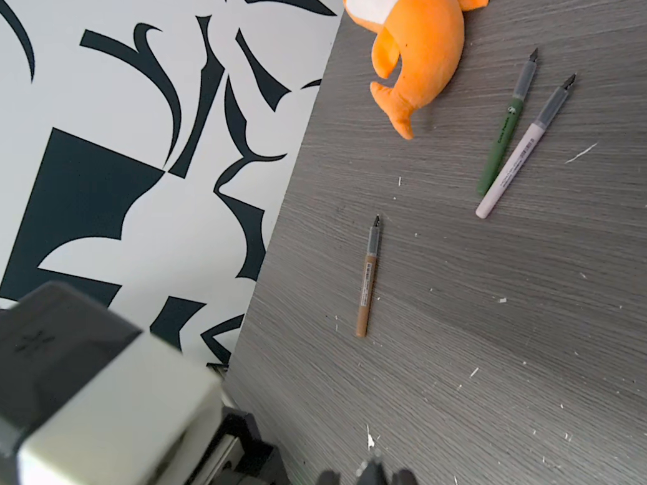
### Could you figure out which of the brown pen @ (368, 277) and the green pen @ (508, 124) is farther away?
brown pen

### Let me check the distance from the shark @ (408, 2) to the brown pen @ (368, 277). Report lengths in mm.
256

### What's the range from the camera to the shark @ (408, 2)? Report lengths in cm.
40.3

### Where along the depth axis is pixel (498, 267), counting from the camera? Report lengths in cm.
32.4

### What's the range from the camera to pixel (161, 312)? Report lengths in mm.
670

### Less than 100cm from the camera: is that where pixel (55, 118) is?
yes

